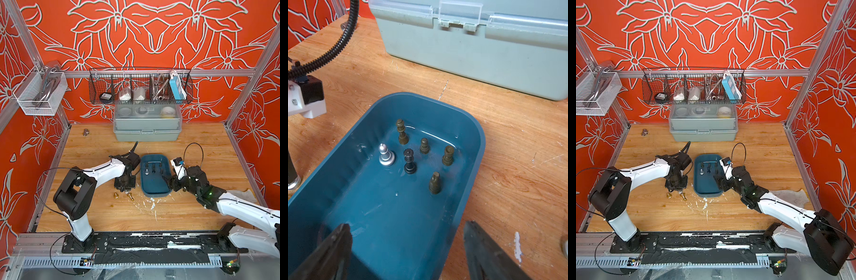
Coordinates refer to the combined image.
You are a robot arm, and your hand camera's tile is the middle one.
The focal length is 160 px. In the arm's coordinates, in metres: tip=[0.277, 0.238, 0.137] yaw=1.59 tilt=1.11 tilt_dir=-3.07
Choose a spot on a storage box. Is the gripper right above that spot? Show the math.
Storage box: at (381, 217)
Going straight down, the gripper lands at: (418, 250)
Offset right in the picture ≈ -0.048 m
Offset up in the picture ≈ 0.034 m
Picture right, in the arm's axes = (cos(yaw), sin(yaw)) = (cos(1.59), sin(1.59)) = (-0.019, 1.000)
Picture up, in the arm's axes = (-sin(yaw), cos(yaw)) = (-1.000, -0.019)
Move = offset right × picture right + offset up × picture up = -0.048 × (-0.019, 1.000) + 0.034 × (-1.000, -0.019) = (-0.033, -0.049) m
Target = tip + move = (0.277, 0.238) + (-0.033, -0.049) = (0.244, 0.189) m
Length of the move = √((-0.033)² + (-0.049)²) = 0.059 m
Lined up (within 0.02 m)? 0.059 ≥ 0.02, so no
